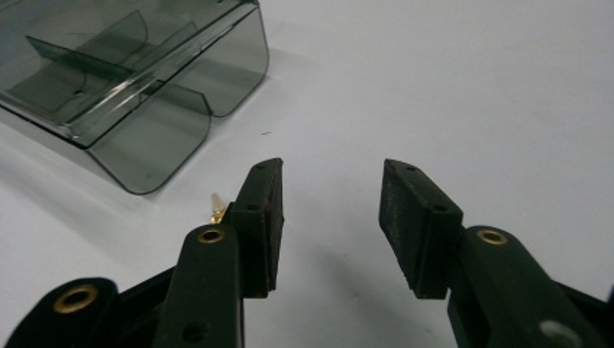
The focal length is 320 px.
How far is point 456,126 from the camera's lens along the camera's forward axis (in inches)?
6.65

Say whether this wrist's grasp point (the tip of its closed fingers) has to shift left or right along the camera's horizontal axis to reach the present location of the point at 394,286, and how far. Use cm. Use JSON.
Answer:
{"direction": "right", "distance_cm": 2.6}

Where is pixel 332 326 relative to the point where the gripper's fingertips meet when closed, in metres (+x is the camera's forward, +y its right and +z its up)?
(0.005, 0.001, -0.051)

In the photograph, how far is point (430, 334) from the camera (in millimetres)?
112

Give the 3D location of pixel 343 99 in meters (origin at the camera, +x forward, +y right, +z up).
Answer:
(0.192, 0.023, 0.045)

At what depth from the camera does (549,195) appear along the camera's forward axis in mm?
139

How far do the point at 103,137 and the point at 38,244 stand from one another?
7.5 cm

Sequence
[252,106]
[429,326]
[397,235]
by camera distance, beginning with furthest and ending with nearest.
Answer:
[252,106]
[429,326]
[397,235]

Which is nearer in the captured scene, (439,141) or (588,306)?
(588,306)

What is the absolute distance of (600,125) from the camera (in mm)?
159

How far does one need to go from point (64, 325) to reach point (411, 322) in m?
0.106

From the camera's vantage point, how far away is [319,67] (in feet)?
0.701

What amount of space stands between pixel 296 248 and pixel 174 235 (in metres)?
0.059

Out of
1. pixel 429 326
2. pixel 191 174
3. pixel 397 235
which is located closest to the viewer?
pixel 397 235

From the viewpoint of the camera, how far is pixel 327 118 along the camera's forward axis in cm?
18.4

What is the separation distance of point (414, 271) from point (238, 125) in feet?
0.457

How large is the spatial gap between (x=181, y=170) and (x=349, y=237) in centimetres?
9.8

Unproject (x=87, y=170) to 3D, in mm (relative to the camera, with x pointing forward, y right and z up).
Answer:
(179, -126, 2)

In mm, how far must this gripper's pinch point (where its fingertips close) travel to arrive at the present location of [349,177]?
47

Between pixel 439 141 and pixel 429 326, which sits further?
pixel 439 141

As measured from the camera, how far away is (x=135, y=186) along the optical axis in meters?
0.150

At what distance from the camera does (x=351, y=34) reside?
0.768 feet

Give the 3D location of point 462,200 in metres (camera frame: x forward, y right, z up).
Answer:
(0.142, 0.071, -0.012)

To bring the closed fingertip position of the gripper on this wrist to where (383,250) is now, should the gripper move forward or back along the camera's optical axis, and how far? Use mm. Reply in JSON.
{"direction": "forward", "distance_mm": 21}

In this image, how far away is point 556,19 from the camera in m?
0.216

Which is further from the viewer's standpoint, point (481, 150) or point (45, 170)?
point (45, 170)

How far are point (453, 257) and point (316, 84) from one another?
15.3 centimetres
